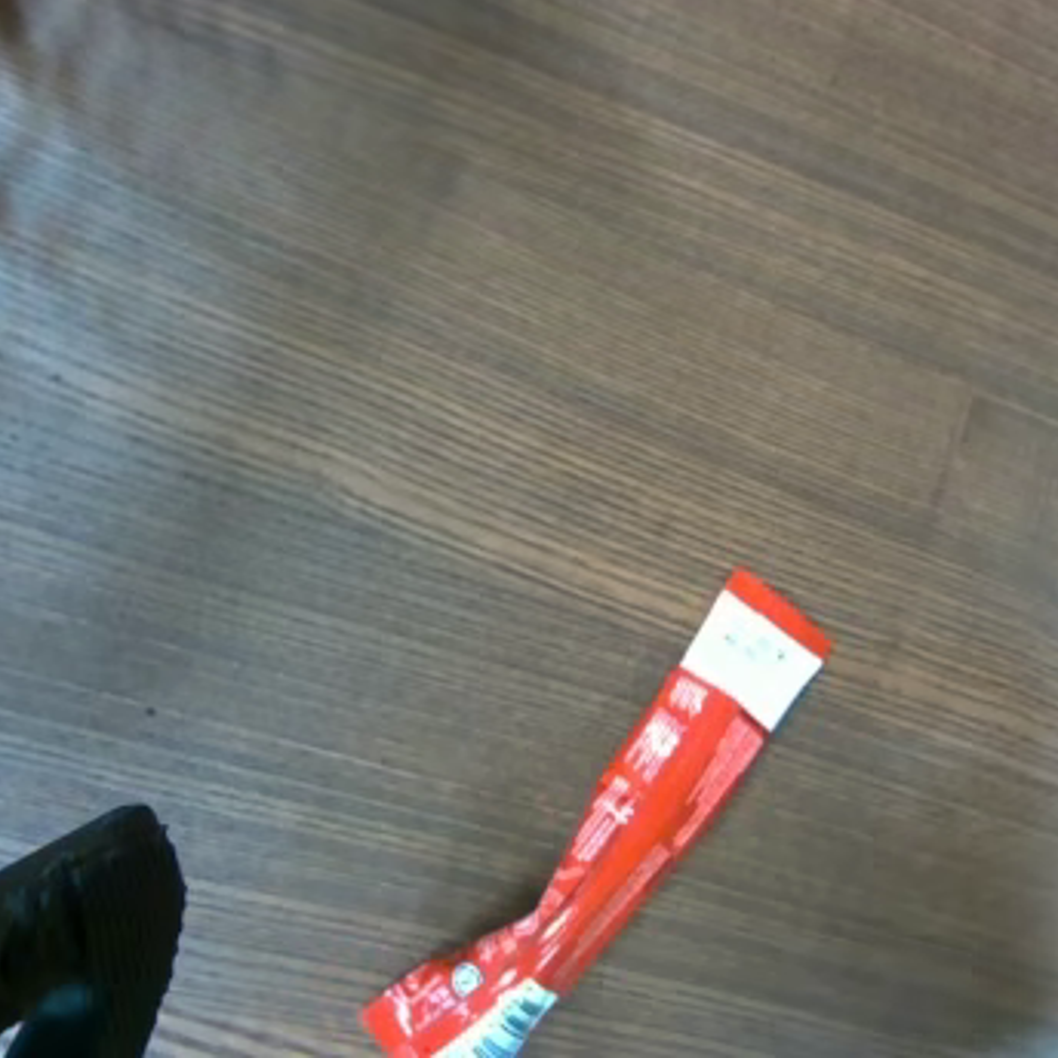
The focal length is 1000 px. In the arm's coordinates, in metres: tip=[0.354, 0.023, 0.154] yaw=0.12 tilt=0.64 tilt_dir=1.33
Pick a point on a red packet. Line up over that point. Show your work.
Red packet: at (469, 1001)
Spot straight below the gripper: (501, 723)
Gap right in the image: about -0.007 m
Gap up in the image: about -0.066 m
Image right, in the arm's axes = (cos(yaw), sin(yaw)) = (cos(0.12), sin(0.12)) = (0.993, 0.120)
Image up, in the arm's axes = (-sin(yaw), cos(yaw)) = (-0.120, 0.993)
Move = gap right * image right + gap up * image up = -0.007 * (0.993, 0.120) + (-0.066) * (-0.120, 0.993) = (0.001, -0.066) m
Goal = tip + move = (0.354, 0.023) + (0.001, -0.066) = (0.355, -0.043) m
Distance to move = sqrt(0.001^2 + (-0.066)^2) = 0.066 m
Lined up already (within 0.02 m)? 0.066 >= 0.02, so no
